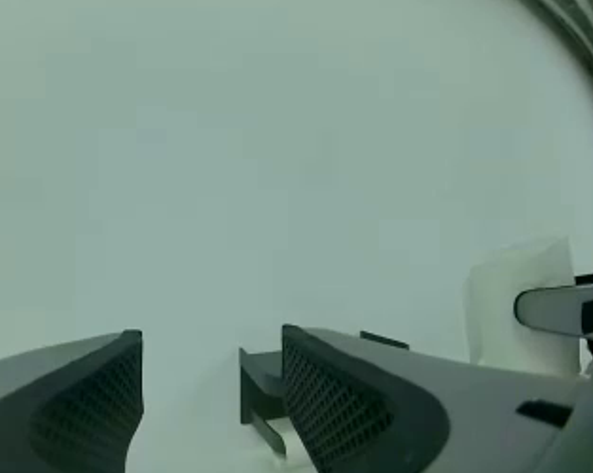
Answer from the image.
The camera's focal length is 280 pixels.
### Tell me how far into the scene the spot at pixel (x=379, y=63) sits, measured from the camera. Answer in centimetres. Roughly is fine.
49 centimetres from the camera.

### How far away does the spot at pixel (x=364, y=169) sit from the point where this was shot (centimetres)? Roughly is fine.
It's roughly 43 centimetres from the lens.

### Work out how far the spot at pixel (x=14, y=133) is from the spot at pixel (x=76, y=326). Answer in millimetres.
It comes to 247 millimetres.

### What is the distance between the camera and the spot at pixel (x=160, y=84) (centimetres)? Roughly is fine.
30 centimetres or so.

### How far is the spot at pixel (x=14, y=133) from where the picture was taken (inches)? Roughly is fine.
About 8 inches.

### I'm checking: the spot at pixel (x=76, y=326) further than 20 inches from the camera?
No.

